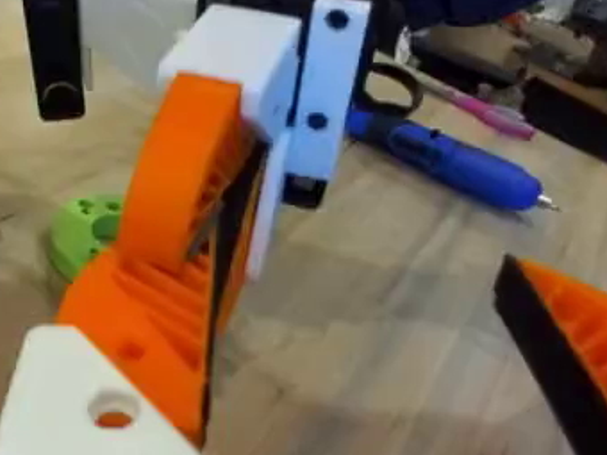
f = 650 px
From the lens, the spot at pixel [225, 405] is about 35.2 centimeters away.
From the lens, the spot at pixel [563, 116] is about 201.5 centimeters away.
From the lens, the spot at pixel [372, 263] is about 52.8 centimeters away.
